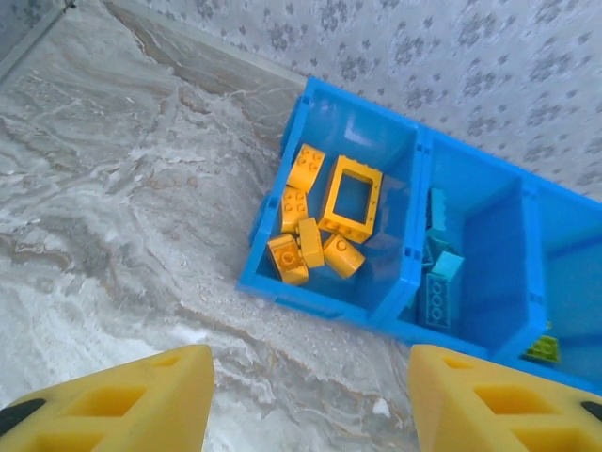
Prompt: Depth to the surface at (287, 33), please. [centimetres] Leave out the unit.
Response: 53.3

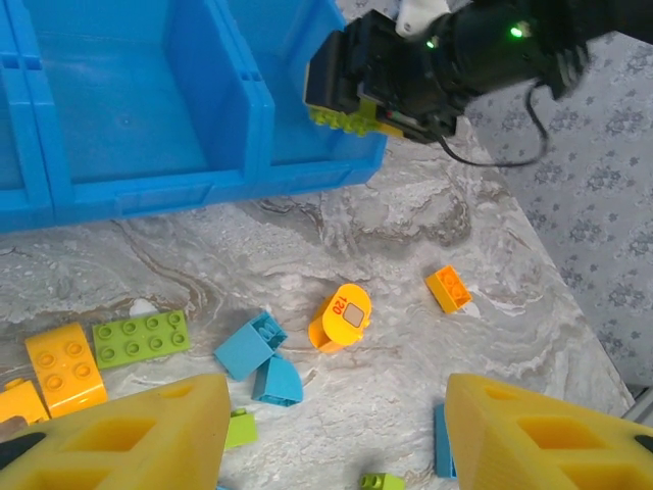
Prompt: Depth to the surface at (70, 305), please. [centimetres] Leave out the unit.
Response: 29.2

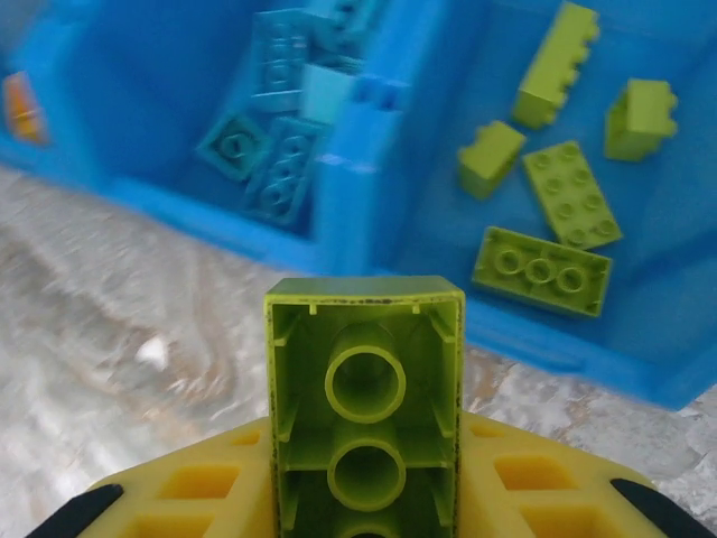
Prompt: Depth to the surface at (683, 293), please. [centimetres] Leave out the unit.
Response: 17.8

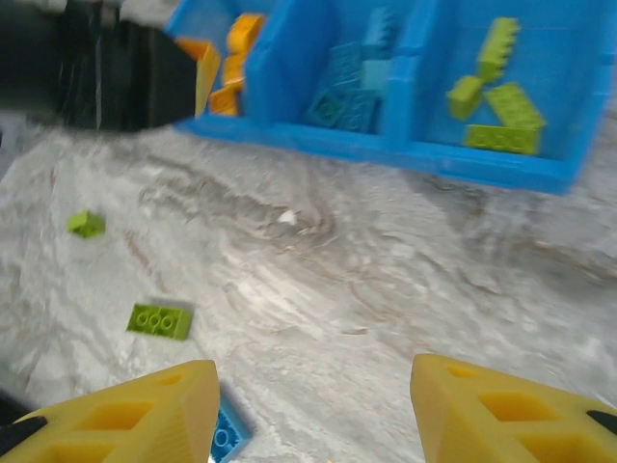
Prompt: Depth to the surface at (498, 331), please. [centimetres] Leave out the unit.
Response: 32.2

